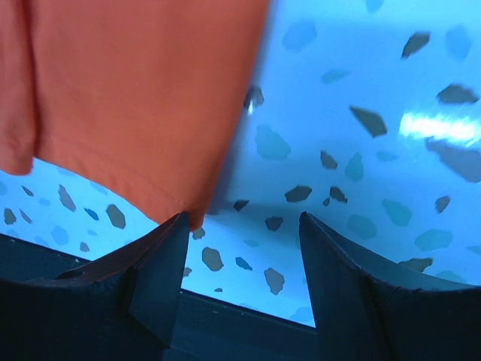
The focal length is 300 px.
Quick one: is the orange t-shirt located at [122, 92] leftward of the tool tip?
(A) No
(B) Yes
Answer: B
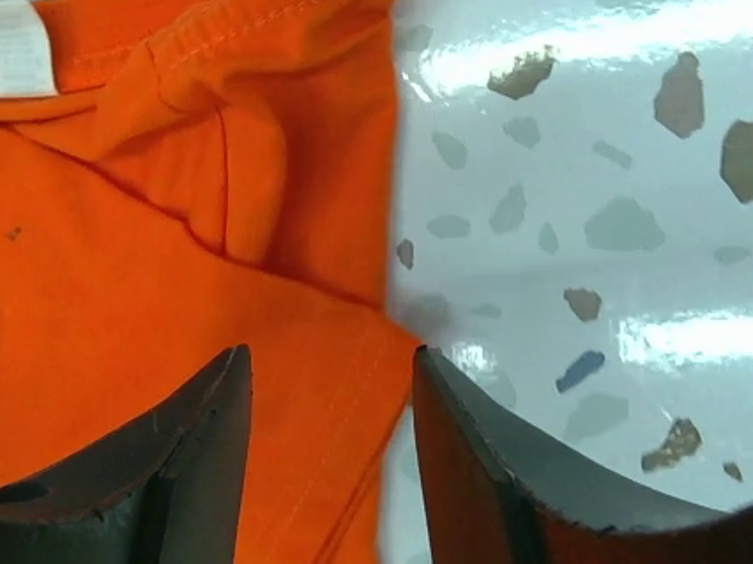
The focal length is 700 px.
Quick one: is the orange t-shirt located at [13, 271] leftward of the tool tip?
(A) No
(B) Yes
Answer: B
